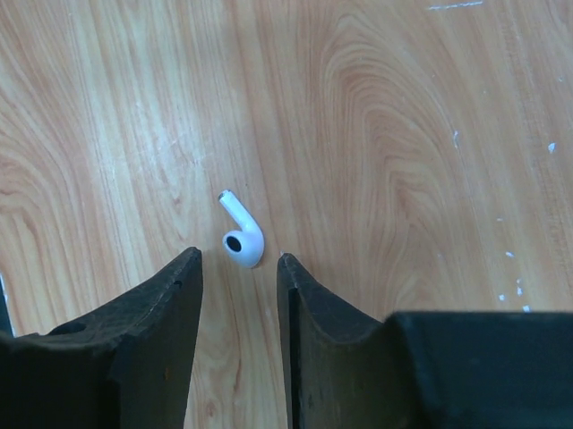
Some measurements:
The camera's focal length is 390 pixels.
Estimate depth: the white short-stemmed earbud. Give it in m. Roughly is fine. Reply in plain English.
The range from the camera to the white short-stemmed earbud is 0.15 metres.
